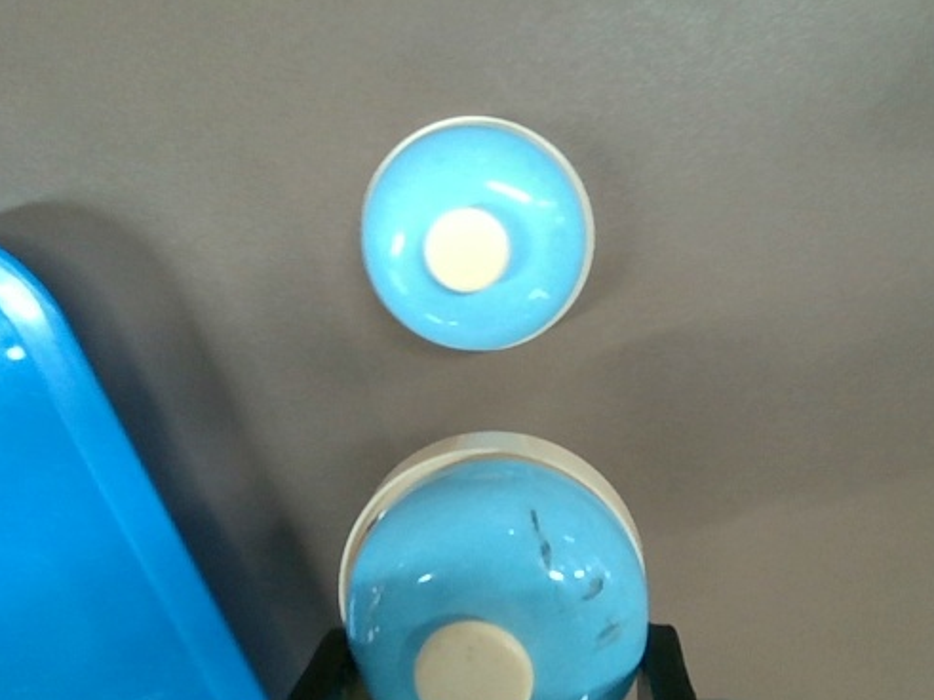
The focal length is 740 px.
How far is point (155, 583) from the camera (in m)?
0.21
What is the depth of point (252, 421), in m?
0.23
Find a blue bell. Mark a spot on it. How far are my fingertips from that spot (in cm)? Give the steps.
Where the fingertips would meet: at (499, 659), depth ≈ 16.4 cm
Blue bell: at (495, 619), depth ≈ 11.8 cm
Forward = object depth - fingertip depth = 11.8 - 16.4 = -4.6 cm
Right of the fingertips ≈ 0.2 cm
Down from the fingertips ≈ -2.3 cm
Straight-line distance = √(forward² + right² + down²) = √((-4.6)² + 0.2² + (-2.3)²) = 5.1 cm
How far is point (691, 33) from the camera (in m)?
0.20
